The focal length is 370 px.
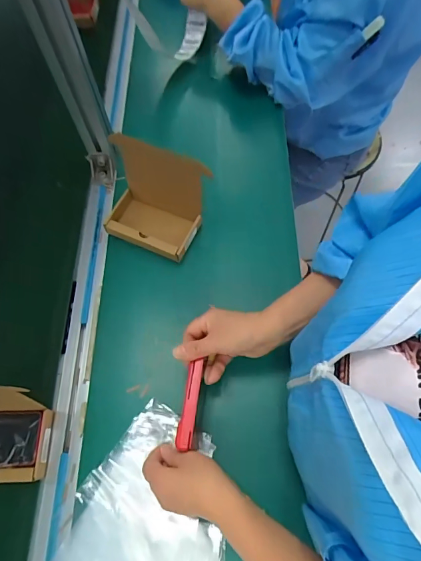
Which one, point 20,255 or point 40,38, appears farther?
point 20,255

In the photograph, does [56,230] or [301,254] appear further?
[301,254]

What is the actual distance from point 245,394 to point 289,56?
59.5cm

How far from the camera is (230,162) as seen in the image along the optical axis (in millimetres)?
934

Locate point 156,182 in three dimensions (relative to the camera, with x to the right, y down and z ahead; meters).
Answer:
(-0.083, -0.150, 0.574)

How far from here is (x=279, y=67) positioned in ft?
2.233

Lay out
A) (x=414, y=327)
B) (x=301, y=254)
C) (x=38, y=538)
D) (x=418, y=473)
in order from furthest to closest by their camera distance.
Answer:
(x=301, y=254) > (x=38, y=538) > (x=414, y=327) > (x=418, y=473)

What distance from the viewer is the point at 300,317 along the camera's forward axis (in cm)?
41.4

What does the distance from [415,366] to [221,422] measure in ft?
1.104

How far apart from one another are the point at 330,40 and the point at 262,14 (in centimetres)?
14.0

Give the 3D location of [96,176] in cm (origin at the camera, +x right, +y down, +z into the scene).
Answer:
(-19.8, -18.2, 65.4)

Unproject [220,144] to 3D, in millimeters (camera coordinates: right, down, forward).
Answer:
(24, -318, 873)

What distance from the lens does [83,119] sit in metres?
0.564

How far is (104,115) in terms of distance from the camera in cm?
58.3

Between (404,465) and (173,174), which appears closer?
(404,465)

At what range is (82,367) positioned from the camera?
0.519 m

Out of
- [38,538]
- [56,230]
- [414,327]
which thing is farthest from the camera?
[56,230]

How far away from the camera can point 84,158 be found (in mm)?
627

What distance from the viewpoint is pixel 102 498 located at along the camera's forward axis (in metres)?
0.438

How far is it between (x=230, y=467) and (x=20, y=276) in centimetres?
57.4

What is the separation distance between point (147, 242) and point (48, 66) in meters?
0.260

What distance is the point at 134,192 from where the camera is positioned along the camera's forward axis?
0.608 meters

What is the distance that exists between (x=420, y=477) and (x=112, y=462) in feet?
1.318
